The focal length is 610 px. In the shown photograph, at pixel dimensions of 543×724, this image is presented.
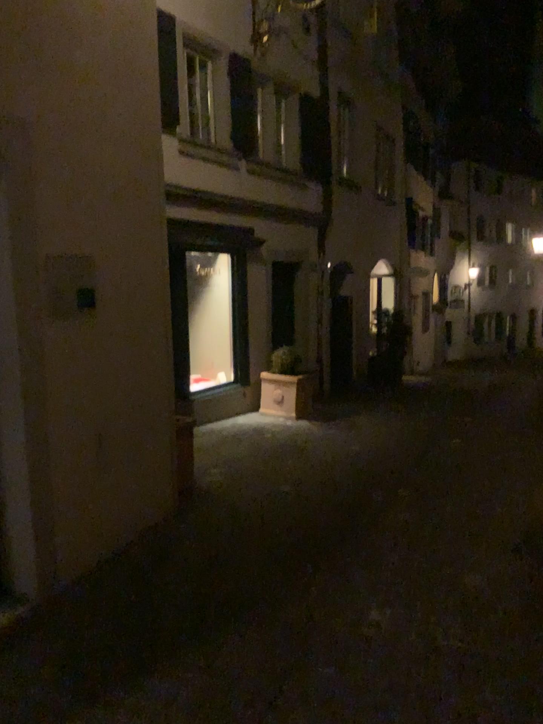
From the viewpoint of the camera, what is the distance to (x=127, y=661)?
261 centimetres

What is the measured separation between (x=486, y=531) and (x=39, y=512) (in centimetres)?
287

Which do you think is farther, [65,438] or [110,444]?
[110,444]

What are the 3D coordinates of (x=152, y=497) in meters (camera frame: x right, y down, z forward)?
(-0.78, 0.96, 4.04)

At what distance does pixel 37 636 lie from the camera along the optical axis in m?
2.78

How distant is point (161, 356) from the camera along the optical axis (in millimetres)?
4039

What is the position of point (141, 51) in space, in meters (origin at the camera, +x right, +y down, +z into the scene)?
(-0.80, -1.88, 3.76)

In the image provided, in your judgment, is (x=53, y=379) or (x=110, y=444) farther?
(x=110, y=444)

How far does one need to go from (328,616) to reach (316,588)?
30 centimetres

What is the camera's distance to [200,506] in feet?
15.2

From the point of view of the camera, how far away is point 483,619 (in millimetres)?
2965

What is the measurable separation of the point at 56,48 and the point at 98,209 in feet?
2.64

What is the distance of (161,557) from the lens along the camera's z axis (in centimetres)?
364

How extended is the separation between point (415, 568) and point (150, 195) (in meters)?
2.82

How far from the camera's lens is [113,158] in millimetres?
3492

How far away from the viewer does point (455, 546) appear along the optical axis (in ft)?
12.7

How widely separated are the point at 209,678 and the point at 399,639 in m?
0.90

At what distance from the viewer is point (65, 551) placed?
315 cm

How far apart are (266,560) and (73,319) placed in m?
1.82

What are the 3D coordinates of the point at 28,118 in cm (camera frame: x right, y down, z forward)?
(-112, -109, 281)
